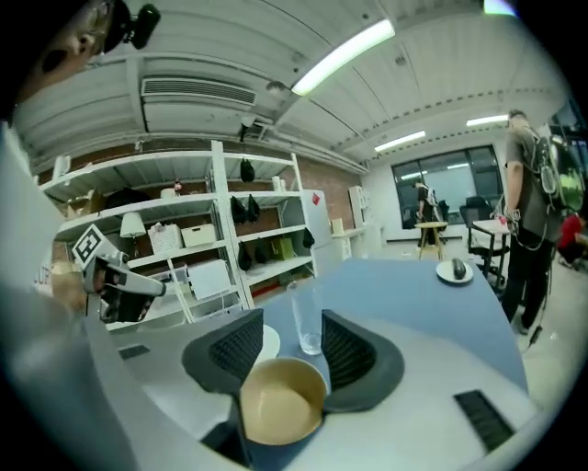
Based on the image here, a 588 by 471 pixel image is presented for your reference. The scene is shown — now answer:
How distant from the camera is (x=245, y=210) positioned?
1.182 meters

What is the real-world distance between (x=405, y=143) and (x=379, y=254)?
10.399 feet

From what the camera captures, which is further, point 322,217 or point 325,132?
point 325,132

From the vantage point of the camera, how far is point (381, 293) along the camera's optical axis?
35.6cm

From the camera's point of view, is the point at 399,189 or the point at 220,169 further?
the point at 399,189

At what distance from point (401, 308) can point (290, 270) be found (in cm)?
193.1

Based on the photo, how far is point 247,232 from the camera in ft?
6.084

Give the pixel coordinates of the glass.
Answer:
(308, 317)

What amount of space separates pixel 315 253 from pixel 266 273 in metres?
0.753

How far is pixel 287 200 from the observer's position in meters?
1.952

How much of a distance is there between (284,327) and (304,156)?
121.55 inches

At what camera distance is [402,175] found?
3.305m

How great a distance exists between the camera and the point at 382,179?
3.803 m

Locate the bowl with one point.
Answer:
(280, 401)

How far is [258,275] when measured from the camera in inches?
53.08

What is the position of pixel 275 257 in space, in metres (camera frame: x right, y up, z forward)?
(-0.268, -0.260, 1.917)

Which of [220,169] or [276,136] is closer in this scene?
[220,169]

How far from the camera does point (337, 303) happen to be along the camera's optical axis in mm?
374

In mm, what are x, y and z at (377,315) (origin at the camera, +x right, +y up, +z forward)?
(197, -183, 274)
